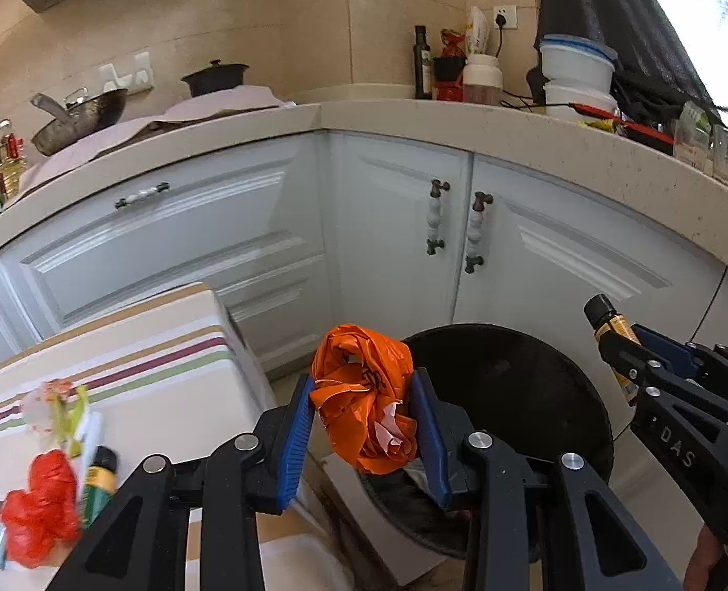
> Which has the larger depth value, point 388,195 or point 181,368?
Point 388,195
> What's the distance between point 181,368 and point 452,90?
91.3 centimeters
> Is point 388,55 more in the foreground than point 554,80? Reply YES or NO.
NO
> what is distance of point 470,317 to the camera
49.3 centimeters
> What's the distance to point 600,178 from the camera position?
21.8 centimeters
